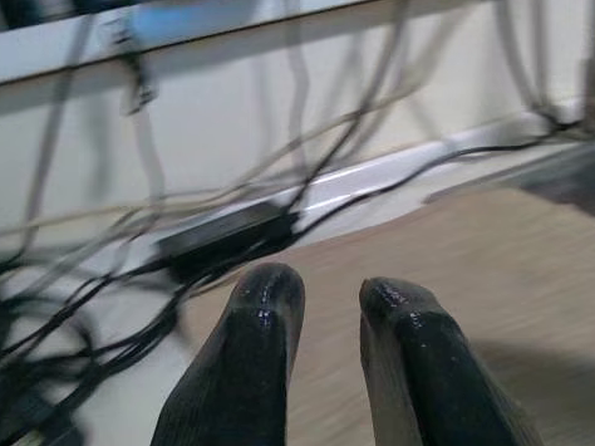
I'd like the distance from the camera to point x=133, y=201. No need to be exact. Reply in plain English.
Along the camera's viewing axis, point x=133, y=201 is 49 cm out.

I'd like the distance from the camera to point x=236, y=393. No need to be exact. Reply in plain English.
Along the camera's viewing axis, point x=236, y=393 is 6 cm out.

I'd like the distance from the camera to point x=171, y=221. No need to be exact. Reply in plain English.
Along the camera's viewing axis, point x=171, y=221 is 49 cm out.

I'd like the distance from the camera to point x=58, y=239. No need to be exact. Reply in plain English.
Along the camera's viewing axis, point x=58, y=239 is 46 cm out.

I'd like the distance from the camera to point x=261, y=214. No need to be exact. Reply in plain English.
Along the camera's viewing axis, point x=261, y=214 is 48 cm out.

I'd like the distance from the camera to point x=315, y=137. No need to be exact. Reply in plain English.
Along the camera's viewing axis, point x=315, y=137 is 53 cm out.

